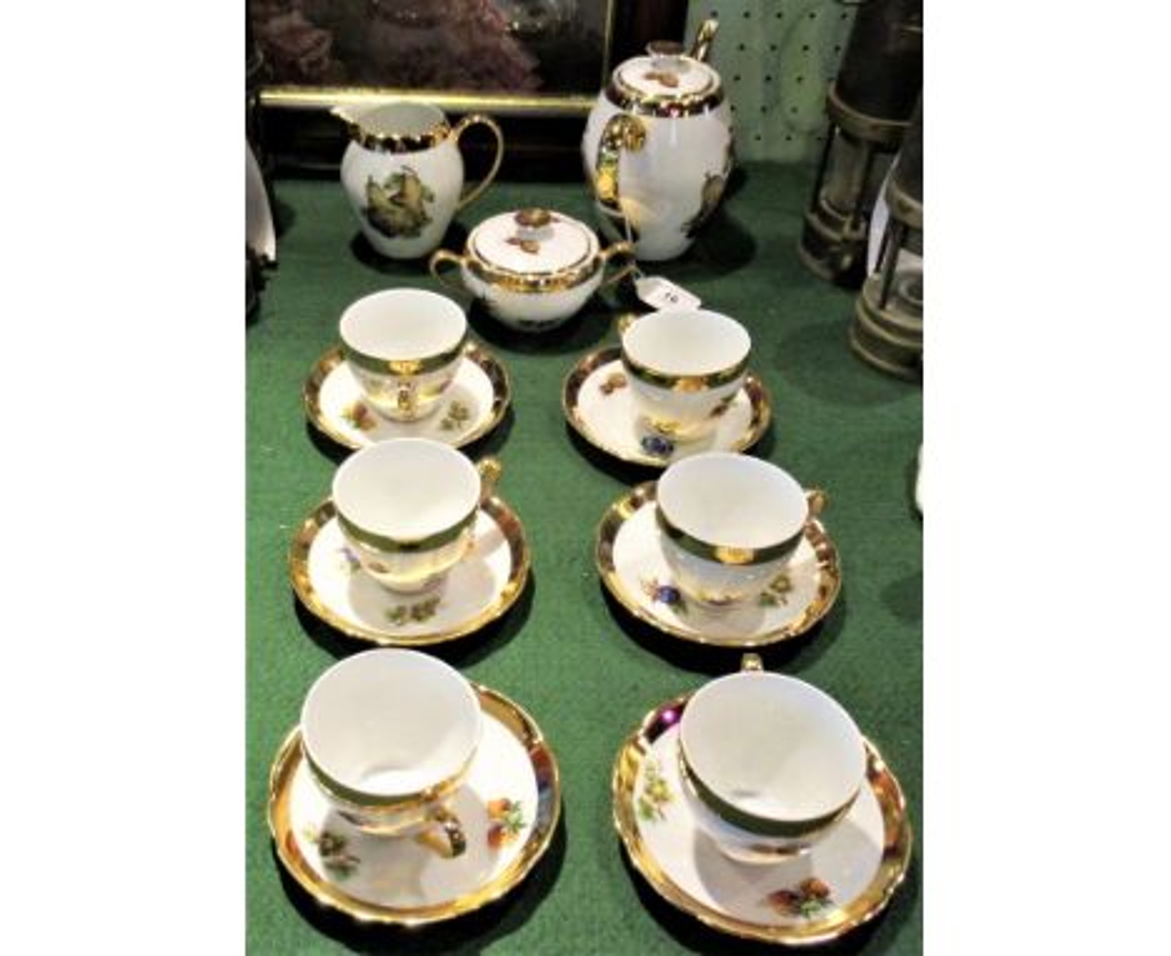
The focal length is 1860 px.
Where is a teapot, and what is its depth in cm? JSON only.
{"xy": [659, 146], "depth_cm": 126.5}
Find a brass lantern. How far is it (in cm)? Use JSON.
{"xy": [897, 271], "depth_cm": 127.0}
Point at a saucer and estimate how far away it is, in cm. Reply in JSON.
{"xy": [744, 887], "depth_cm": 89.8}
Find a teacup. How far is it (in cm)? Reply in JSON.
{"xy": [391, 742], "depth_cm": 91.8}
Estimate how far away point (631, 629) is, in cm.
103.6
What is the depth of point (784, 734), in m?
0.924
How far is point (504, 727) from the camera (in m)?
0.951
